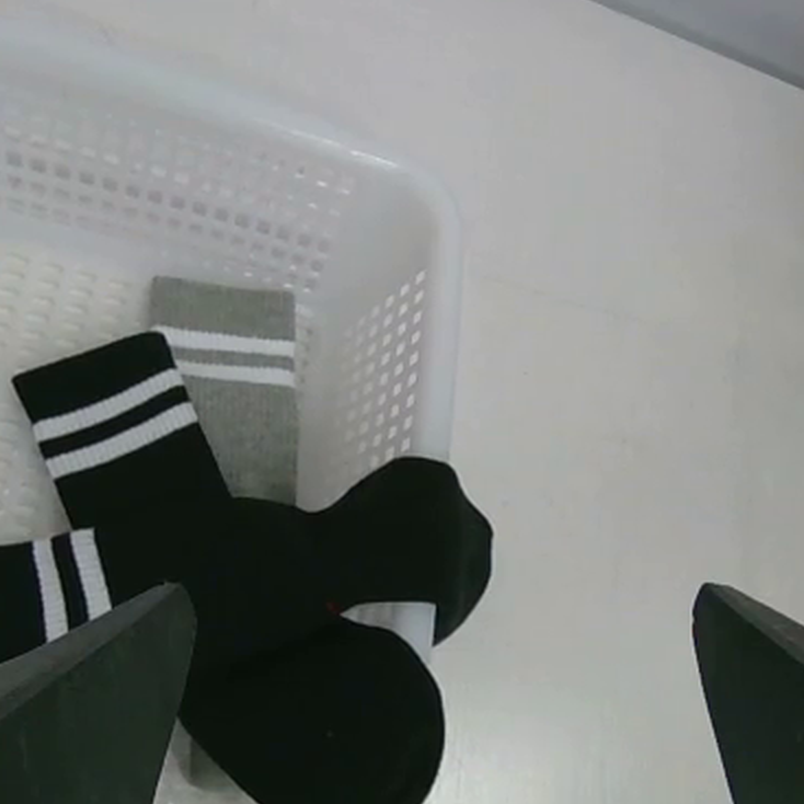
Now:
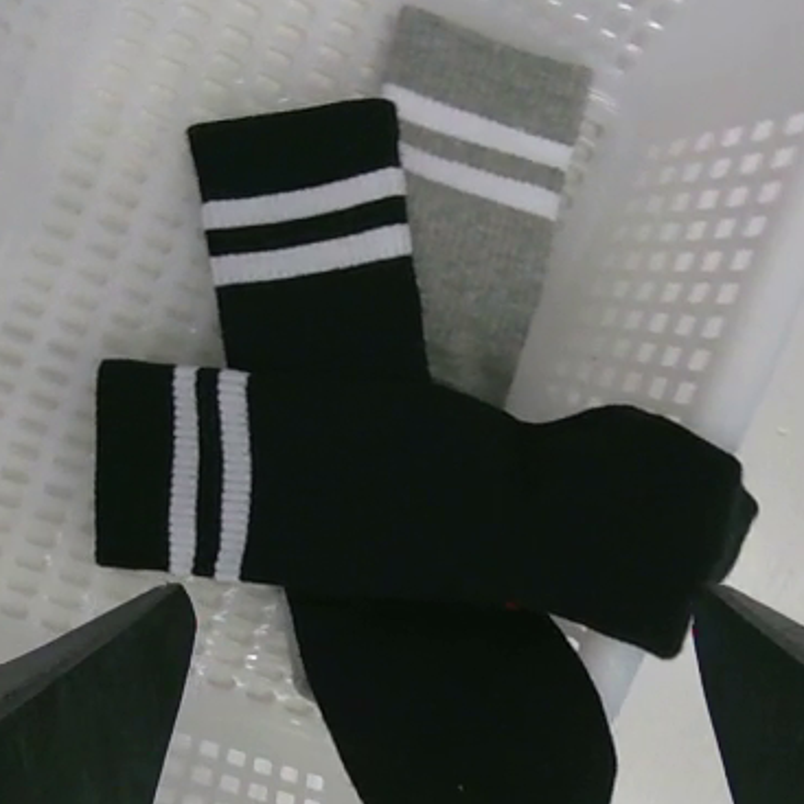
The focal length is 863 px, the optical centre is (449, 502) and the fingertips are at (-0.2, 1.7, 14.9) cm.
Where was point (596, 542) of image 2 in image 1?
[379, 546]
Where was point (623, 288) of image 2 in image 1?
[352, 416]
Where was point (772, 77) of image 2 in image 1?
[398, 259]
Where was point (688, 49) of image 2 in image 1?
[347, 263]
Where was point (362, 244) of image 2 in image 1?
[160, 422]
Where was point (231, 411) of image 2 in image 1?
[86, 558]
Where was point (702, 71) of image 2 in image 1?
[360, 273]
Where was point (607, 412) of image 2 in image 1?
[366, 479]
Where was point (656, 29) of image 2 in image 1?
[324, 258]
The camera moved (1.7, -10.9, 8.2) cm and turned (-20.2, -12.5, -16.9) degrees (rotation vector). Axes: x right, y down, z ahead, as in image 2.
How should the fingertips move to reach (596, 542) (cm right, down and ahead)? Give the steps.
Same point in image 1: (379, 546)
Lens distortion: small
Corrected for the turn = (379, 546) rotated by (20.2, 12.5, 16.9) degrees = (605, 241)
Shift in y = 241 - 542 = -301 px
Pixels from centre = 241 - 502 = -261 px
Depth = (focal length * move down - pixels from centre * move ahead) / shift = (863 * (-10.9) - (-261) * 8.2) / (-301) = (-9406.7 - (-2140.2)) / (-301) = -7266.5 / (-301) = 24.1 cm
Right of the camera = (x - centre x) * depth / focal length = (596 - 449) * 24.1 / 863 = 4.1 cm
Down from the camera = (y - centre y) * depth / focal length = (542 - 502) * 24.1 / 863 = 1.1 cm
Offset = (right, down, depth) - fingertips = (4.1, 1.1, 24.1) - (-0.2, 1.7, 14.9) = (4.3, -0.6, 9.2) cm
Between the fingers? no
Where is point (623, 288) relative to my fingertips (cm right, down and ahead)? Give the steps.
Same point in image 1: (352, 416)
Lens distortion: small
Corrected for the turn = (352, 416) rotated by (20.2, 12.5, 16.9) degrees = (621, 87)
Shift in y = 87 - 288 = -201 px
Pixels from centre = 87 - 502 = -415 px
Depth = (focal length * move down - pixels from centre * move ahead) / shift = (863 * (-10.9) - (-415) * 8.2) / (-201) = (-9406.7 - (-3403)) / (-201) = -6003.7 / (-201) = 29.9 cm
Right of the camera = (x - centre x) * depth / focal length = (623 - 449) * 29.9 / 863 = 6.0 cm
Down from the camera = (y - centre y) * depth / focal length = (288 - 502) * 29.9 / 863 = -7.4 cm
Offset = (right, down, depth) - fingertips = (6.0, -7.4, 29.9) - (-0.2, 1.7, 14.9) = (6.2, -9.1, 15.0) cm
Between the fingers? no
